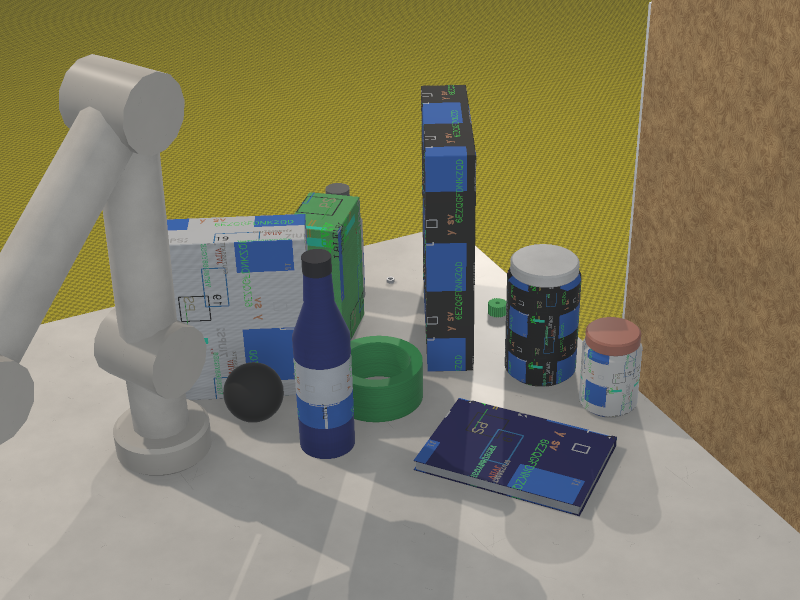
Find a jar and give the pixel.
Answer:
(542,314)

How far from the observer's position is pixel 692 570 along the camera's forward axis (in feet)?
3.87

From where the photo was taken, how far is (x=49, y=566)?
3.942 feet

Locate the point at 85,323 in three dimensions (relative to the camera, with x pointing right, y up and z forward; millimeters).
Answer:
(-397, -30, 1580)

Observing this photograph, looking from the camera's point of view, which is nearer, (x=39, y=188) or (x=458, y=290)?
(x=39, y=188)

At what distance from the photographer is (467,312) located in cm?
143.0

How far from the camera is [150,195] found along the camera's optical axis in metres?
1.18

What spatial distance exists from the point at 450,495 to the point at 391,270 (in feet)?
1.55

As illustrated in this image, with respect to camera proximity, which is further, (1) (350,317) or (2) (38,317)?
(1) (350,317)

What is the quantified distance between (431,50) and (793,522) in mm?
3155

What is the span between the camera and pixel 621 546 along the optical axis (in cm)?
120.9

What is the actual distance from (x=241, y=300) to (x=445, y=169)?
264 millimetres

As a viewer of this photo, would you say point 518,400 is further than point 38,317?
Yes

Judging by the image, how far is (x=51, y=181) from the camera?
1.10 metres

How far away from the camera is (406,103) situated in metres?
4.20

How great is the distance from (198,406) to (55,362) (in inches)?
9.67

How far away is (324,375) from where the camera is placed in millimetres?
1279

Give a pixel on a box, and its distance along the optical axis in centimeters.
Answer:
[448, 227], 137.4 centimeters

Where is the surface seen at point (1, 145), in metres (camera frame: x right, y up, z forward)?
(-1.263, 0.490, 3.964)
